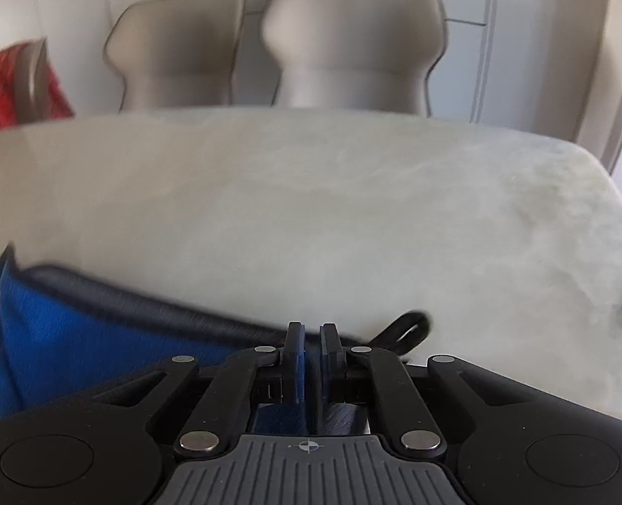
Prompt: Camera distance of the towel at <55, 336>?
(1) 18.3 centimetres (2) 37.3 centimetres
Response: 1

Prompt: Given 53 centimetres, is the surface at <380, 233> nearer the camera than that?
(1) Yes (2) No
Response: 1

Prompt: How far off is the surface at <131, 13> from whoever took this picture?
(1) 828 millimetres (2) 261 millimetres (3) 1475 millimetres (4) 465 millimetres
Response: 1

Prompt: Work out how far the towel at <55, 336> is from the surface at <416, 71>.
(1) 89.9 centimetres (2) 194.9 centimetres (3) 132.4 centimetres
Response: 1

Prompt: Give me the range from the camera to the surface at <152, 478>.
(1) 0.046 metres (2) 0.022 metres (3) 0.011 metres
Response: 1

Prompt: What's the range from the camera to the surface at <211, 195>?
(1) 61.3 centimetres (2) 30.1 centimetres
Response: 2

